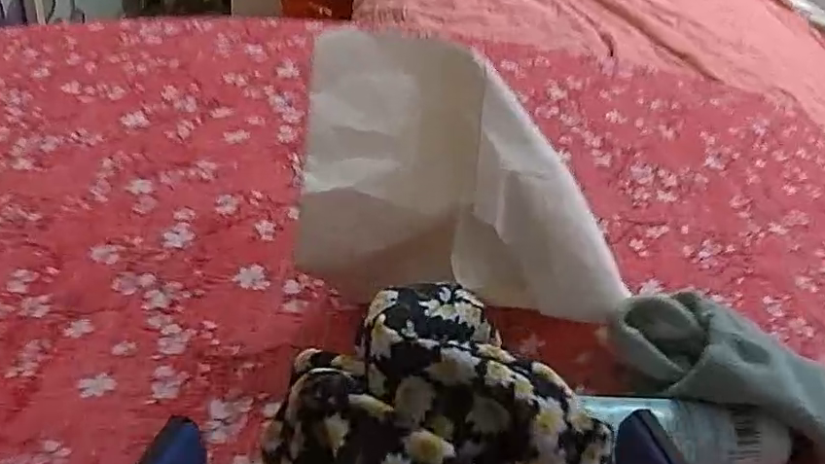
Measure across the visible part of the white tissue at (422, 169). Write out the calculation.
Physical span ≈ 7.4 cm
Edges: (305, 157), (579, 186)
Span in the image = √((579 − 305)² + (186 − 157)²) = 276 px
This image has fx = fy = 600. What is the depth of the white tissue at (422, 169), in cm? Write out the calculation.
Depth = focal length × physical span ÷ span in the image = 600 × 7.4 ÷ 276 = 16.1 cm
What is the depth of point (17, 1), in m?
1.14
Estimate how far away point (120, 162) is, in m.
0.22
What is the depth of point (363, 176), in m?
0.15
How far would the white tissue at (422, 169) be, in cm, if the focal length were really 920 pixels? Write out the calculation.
Depth = focal length × physical span ÷ span in the image = 920 × 7.4 ÷ 276 = 24.7 cm
